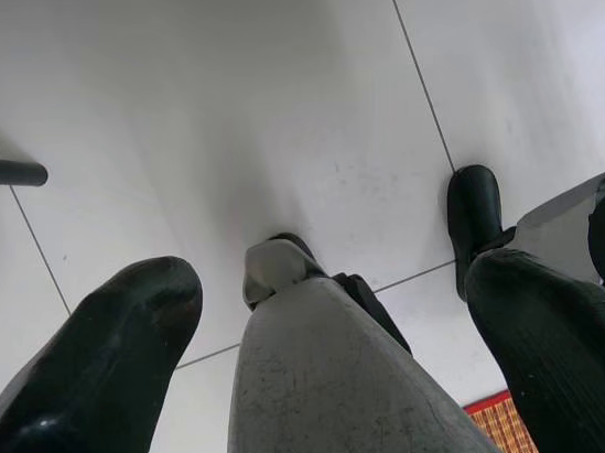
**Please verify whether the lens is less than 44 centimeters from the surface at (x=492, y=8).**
no

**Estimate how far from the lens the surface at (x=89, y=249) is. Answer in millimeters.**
~603 millimeters

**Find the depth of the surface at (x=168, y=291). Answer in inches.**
~3.4 inches

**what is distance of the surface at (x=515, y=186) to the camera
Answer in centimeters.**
~61.7 centimeters

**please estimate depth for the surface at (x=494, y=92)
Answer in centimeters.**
~60.1 centimeters

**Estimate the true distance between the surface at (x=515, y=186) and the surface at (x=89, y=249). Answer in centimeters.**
~58.5 centimeters

